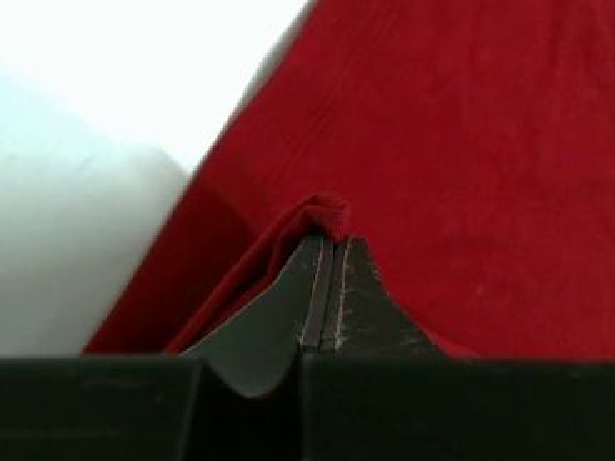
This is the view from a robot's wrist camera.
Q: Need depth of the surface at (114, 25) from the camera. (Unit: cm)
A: About 14.9 cm.
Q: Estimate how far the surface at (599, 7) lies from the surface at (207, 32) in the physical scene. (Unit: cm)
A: Close to 16.5 cm.
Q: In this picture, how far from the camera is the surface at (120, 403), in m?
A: The depth is 0.035 m.
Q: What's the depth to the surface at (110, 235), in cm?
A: Depth: 16.3 cm.
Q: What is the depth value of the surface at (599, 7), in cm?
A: It's 24.2 cm away.
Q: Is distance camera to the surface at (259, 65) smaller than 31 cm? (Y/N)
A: Y
